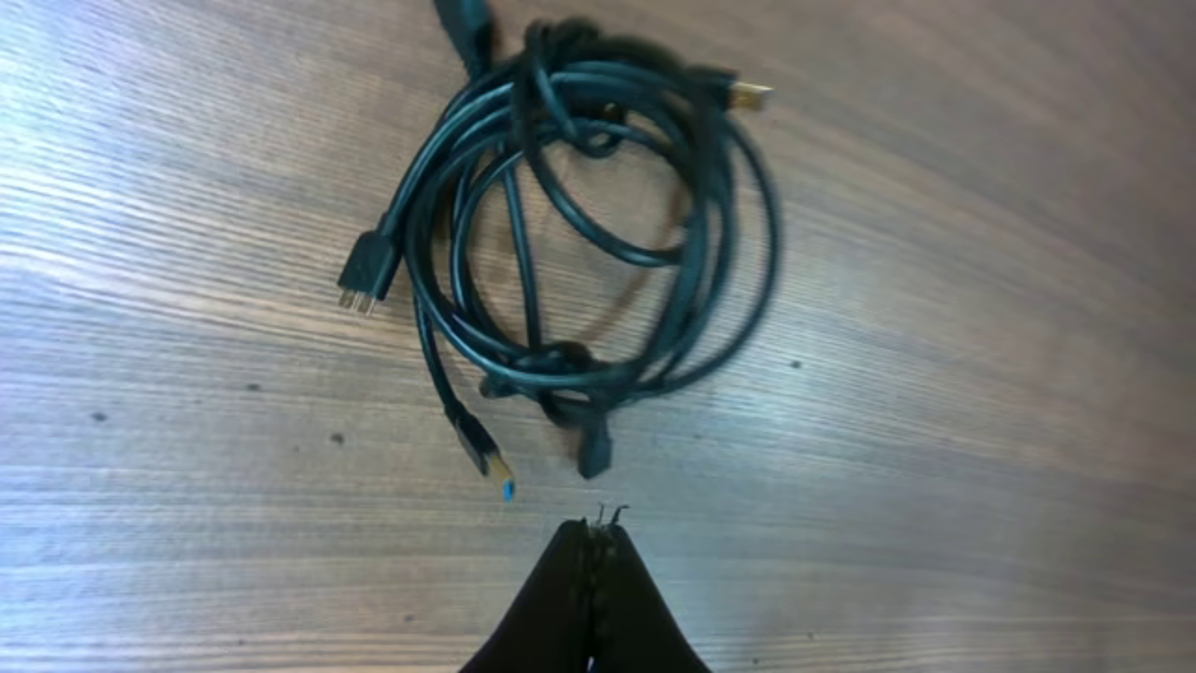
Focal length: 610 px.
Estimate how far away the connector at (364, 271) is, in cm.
19.1
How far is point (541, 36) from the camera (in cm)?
20.3
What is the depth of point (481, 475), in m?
0.26
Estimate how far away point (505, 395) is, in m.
0.26
